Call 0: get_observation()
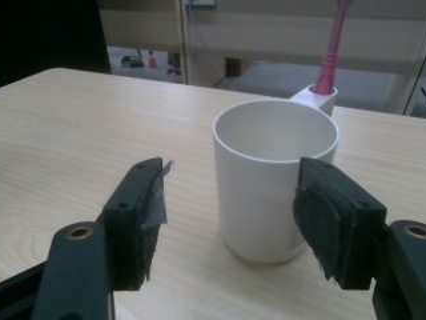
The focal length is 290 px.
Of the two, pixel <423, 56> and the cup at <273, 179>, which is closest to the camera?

the cup at <273, 179>

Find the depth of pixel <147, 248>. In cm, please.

7.7 centimetres

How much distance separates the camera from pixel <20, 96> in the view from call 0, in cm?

48.4 centimetres

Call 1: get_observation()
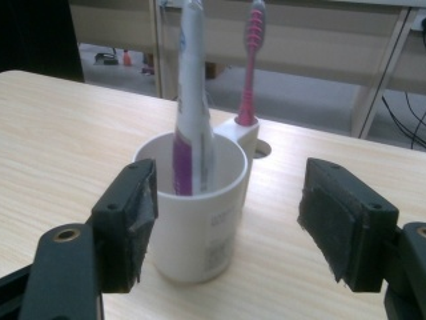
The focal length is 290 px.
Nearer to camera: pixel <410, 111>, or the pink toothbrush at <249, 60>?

the pink toothbrush at <249, 60>

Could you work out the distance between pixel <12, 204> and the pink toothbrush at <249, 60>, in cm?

27.0 centimetres

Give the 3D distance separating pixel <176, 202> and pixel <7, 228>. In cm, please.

19.9 centimetres

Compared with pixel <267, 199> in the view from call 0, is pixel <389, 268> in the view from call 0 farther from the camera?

no

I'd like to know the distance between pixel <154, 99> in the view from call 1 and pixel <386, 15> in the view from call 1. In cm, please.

123.3 centimetres

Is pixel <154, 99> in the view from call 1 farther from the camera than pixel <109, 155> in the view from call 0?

yes

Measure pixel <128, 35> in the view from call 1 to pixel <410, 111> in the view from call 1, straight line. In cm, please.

183.5 centimetres

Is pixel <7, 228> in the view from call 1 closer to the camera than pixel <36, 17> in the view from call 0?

yes

